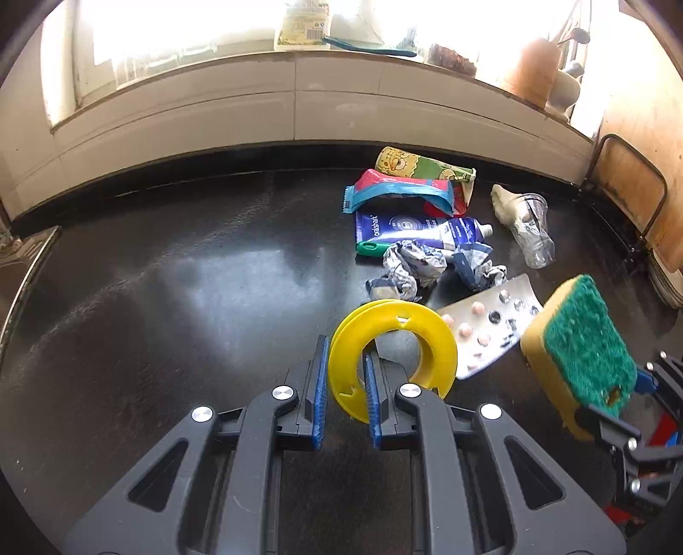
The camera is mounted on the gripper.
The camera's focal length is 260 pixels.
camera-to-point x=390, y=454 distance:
0.13 m
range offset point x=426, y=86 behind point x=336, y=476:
0.17 m
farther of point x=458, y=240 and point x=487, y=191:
point x=487, y=191
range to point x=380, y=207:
0.28 m
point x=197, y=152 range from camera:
0.30 m
